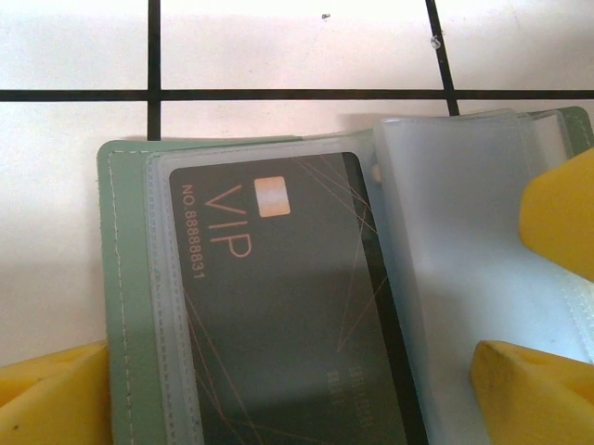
**Question:** camera to the black credit card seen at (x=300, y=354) distance pls
**Answer:** ~0.091m

**Question:** What translation, sideways and vertical only, points the jaws at the black credit card?
**Answer:** 0.000m to the left and 0.003m up

